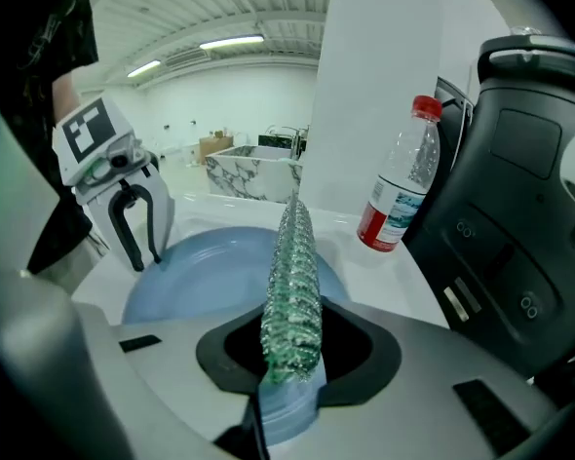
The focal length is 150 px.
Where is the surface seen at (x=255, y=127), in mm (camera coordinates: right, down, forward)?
(-820, -2519, 3141)

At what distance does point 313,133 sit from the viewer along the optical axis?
9.76 inches

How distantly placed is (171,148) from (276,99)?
3.266m

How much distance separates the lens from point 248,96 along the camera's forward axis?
2.725 m

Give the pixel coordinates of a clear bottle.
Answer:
(400, 184)

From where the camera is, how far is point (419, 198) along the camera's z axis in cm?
12.7

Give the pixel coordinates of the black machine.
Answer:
(517, 188)

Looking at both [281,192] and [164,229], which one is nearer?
[164,229]

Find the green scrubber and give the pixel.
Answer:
(295,287)

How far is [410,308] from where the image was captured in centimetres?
13.6

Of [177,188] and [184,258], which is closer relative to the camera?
[184,258]

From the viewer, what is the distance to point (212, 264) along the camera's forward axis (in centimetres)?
19.7

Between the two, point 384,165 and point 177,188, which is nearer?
point 384,165

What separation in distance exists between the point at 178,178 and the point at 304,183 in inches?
131.13

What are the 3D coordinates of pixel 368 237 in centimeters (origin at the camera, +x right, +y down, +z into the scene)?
(11.1, 1.1, 18.3)

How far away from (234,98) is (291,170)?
3.898 metres

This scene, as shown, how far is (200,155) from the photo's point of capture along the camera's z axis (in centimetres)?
305.3

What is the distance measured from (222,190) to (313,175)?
53.8 cm

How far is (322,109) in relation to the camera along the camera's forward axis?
219 millimetres

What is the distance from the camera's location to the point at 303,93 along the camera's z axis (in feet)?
8.281
